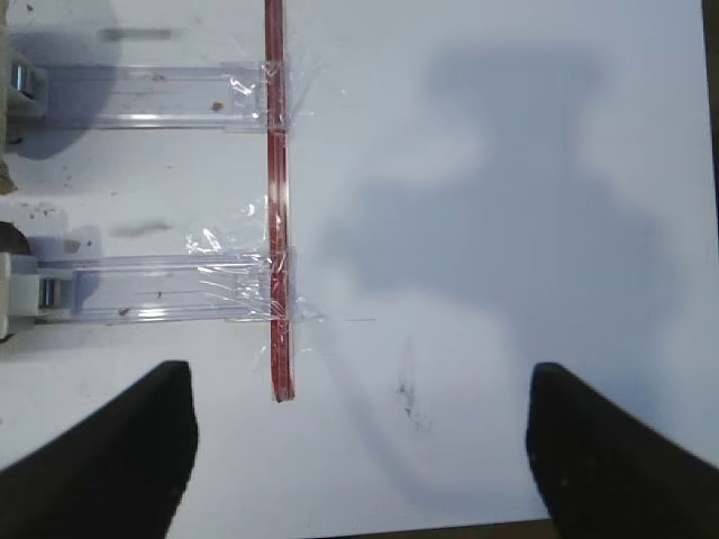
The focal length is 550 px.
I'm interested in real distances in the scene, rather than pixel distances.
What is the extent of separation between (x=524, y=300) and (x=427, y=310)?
58 mm

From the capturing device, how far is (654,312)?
1.089ft

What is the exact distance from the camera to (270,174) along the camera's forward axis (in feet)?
1.03

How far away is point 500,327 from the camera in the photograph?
1.055 ft

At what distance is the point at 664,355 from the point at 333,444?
0.20 m

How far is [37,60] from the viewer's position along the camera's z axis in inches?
11.99

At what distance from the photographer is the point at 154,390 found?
0.10 m

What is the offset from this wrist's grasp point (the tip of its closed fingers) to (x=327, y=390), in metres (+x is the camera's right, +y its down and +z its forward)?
(-0.020, 0.045, 0.190)

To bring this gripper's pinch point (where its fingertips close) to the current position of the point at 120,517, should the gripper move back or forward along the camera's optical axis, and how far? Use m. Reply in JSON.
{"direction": "back", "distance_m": 0.032}

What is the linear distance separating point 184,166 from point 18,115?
0.09 meters

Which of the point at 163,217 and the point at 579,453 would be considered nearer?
the point at 579,453

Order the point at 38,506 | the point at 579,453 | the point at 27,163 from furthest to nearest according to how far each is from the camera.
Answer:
1. the point at 27,163
2. the point at 579,453
3. the point at 38,506

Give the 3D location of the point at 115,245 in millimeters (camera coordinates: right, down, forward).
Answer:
(-136, -4, 303)

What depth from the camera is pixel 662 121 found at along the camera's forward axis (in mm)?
340

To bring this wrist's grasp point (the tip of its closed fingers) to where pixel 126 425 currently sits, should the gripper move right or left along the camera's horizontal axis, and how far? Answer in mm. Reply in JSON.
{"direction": "left", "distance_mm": 38}

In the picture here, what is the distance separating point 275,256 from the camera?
1.022ft

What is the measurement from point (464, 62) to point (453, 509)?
0.26 m

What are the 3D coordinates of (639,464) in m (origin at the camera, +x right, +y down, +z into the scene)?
(0.039, 0.030, 0.078)

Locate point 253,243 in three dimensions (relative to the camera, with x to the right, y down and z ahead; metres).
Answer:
(-0.062, -0.005, 0.311)

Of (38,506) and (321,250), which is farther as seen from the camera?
(321,250)

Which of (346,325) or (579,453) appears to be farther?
(346,325)

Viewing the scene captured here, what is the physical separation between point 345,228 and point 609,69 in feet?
0.62

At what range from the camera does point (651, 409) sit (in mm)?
328

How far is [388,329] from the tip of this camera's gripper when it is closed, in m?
0.20

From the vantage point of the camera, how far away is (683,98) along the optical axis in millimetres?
342

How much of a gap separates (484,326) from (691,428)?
14.0 centimetres

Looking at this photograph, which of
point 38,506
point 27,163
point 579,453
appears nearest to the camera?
point 38,506
